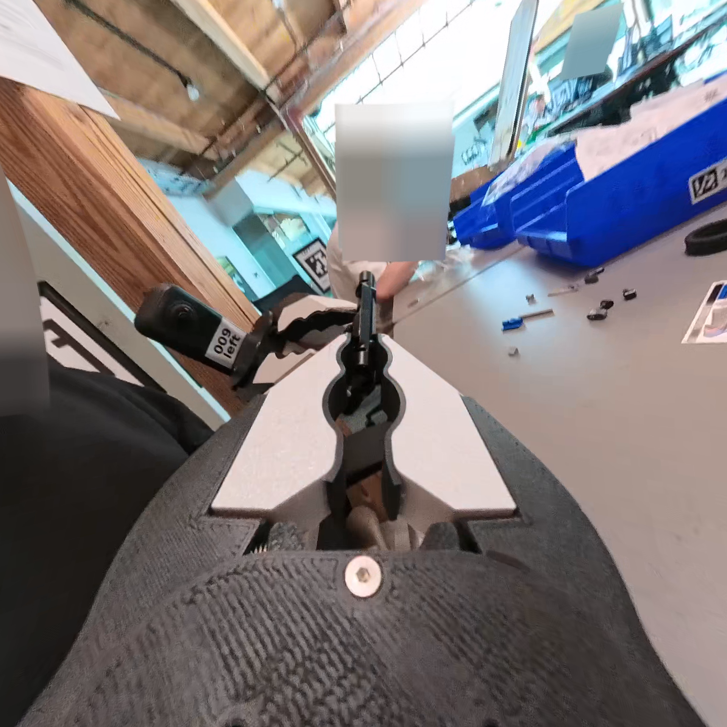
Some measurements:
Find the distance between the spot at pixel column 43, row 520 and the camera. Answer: 7.9 in
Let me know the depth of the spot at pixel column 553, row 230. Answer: 21.0 in
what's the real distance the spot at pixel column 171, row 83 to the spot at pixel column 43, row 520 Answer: 189.6 in
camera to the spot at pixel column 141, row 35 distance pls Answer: 107.7 in
